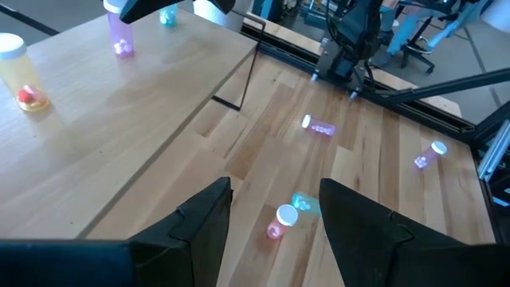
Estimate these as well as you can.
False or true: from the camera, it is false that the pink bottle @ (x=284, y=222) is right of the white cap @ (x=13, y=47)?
false

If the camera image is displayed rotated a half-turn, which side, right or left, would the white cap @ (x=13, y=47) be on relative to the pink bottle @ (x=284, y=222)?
right

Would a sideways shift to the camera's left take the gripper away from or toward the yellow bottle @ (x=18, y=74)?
toward

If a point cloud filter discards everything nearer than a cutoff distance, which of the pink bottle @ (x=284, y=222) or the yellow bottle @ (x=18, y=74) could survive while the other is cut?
the pink bottle

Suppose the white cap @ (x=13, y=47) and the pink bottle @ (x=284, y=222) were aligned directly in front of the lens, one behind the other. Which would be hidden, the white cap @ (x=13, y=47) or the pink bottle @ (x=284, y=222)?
the pink bottle

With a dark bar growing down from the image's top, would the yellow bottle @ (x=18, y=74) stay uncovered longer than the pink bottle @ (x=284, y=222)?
no

